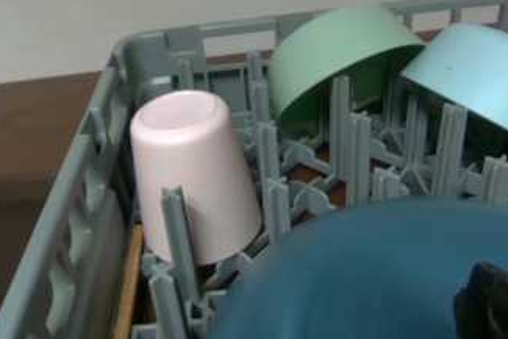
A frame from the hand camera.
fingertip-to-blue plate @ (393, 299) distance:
9.8cm
